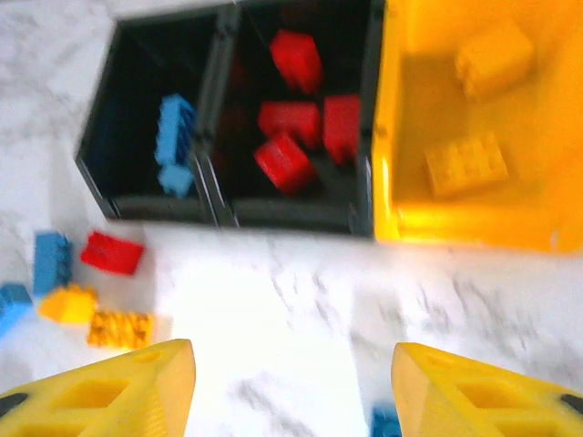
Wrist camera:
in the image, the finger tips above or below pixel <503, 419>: above
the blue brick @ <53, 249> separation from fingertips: 338 mm
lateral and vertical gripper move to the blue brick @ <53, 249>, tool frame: left by 232 mm, down by 95 mm
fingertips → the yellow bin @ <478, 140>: 225 mm
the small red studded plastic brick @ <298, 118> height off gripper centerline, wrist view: up by 27 mm
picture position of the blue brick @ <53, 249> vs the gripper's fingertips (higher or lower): higher
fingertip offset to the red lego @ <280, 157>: left by 11 mm, up by 2 mm, forward by 199 mm
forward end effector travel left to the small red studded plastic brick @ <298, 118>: 225 mm
